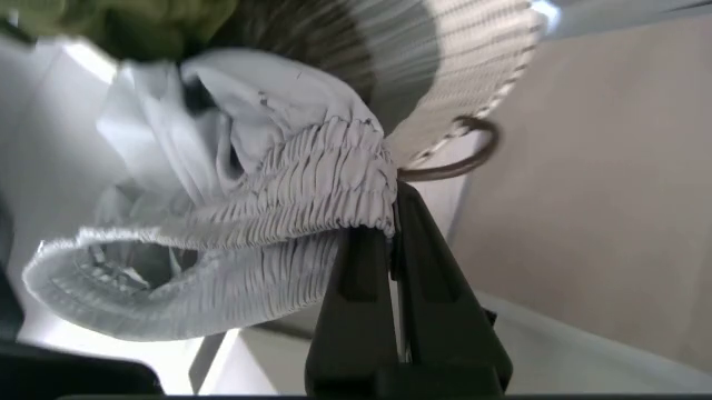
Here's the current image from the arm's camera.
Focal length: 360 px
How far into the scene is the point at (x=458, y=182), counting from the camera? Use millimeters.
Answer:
1086
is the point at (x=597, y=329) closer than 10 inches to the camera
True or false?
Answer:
False
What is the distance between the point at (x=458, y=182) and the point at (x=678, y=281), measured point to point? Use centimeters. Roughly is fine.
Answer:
55
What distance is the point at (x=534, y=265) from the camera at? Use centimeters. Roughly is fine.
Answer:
88
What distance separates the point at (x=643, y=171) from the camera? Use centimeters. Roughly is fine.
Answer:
78
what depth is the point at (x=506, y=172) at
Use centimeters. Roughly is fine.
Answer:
101
